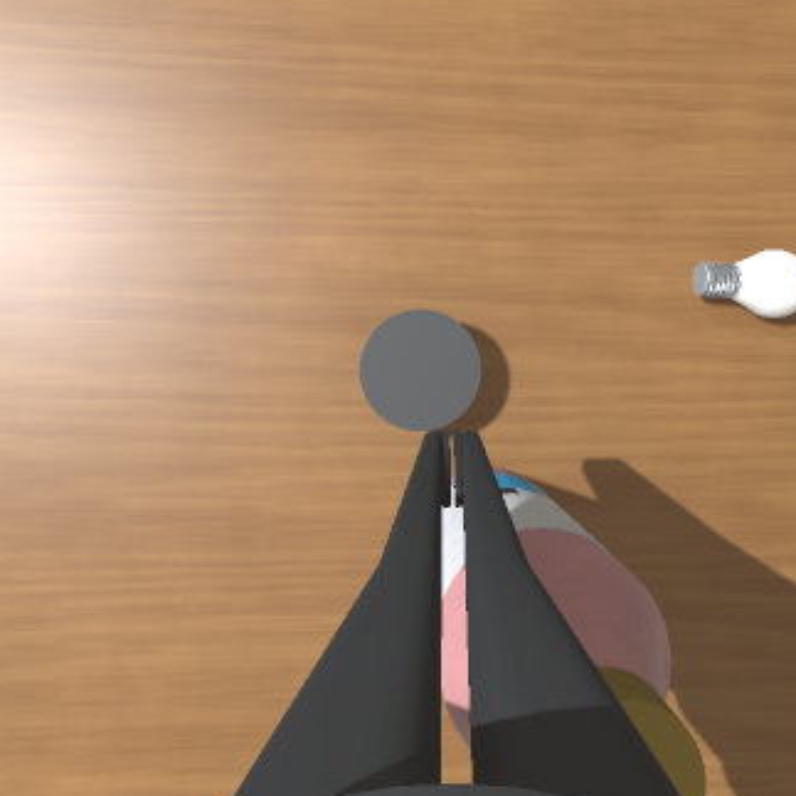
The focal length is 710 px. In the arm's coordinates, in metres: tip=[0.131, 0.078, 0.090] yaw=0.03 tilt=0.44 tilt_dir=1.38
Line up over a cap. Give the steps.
Cap: at (420, 370)
Going straight down, the gripper lands at: (429, 409)
Offset right in the picture ≈ -0.004 m
Offset up in the picture ≈ 0.014 m
Picture right, in the arm's axes = (cos(yaw), sin(yaw)) = (cos(0.03), sin(0.03)) = (1.000, 0.030)
Picture up, in the arm's axes = (-sin(yaw), cos(yaw)) = (-0.030, 1.000)
Move = offset right × picture right + offset up × picture up = -0.004 × (1.000, 0.030) + 0.014 × (-0.030, 1.000) = (-0.004, 0.014) m
Target = tip + move = (0.131, 0.078) + (-0.004, 0.014) = (0.127, 0.092) m
Distance to move = √((-0.004)² + 0.014²) = 0.015 m
Lined up already (within 0.02 m)? 0.015 < 0.02, so yes
